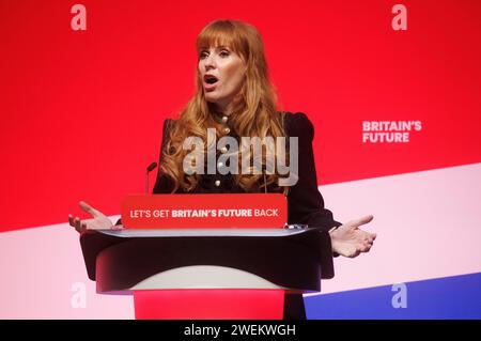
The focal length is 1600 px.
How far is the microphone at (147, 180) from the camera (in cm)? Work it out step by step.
Opposite edges: (154, 161), (145, 193)
Actual span across the line of sight: about 9.2 cm
Apparent span = sqrt((154 - 145)^2 + (193 - 161)^2) = 33 px
Distance from the camera = focal length * actual span / apparent span = 1600 * 9.2 / 33 = 446.1 cm
